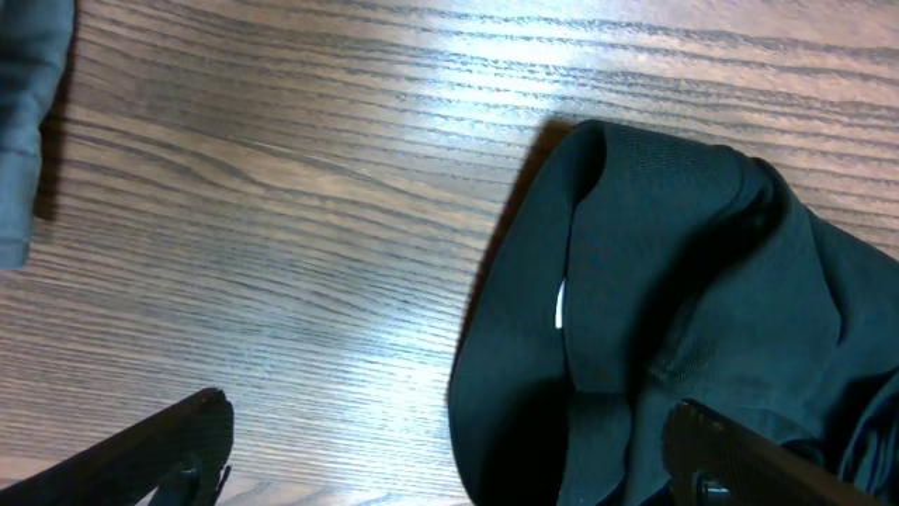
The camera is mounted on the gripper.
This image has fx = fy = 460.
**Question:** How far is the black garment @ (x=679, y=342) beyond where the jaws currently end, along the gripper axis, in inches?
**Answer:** 3.5

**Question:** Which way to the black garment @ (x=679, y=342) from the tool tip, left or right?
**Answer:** right

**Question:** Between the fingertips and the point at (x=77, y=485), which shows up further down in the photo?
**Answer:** the point at (x=77, y=485)

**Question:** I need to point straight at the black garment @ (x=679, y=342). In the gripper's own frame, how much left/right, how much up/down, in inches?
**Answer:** right: 3.9 / down: 1.9

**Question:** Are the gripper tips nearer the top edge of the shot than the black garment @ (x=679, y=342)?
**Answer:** no

